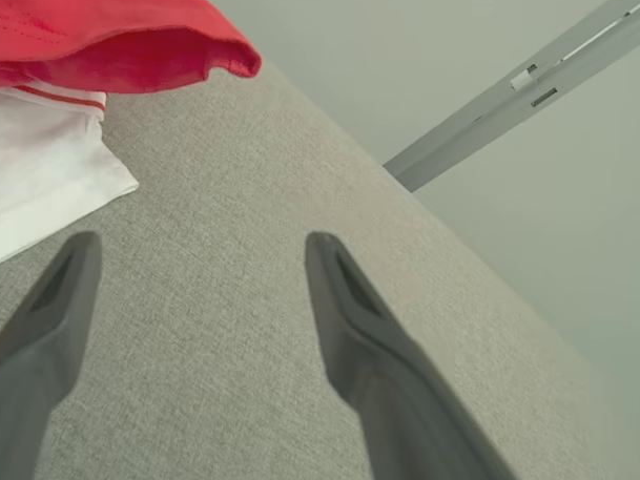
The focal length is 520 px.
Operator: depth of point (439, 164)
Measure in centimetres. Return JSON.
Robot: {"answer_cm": 87.1}
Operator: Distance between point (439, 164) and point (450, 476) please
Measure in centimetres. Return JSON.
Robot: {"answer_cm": 83.3}
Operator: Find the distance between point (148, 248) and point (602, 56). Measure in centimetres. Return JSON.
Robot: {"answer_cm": 74.1}
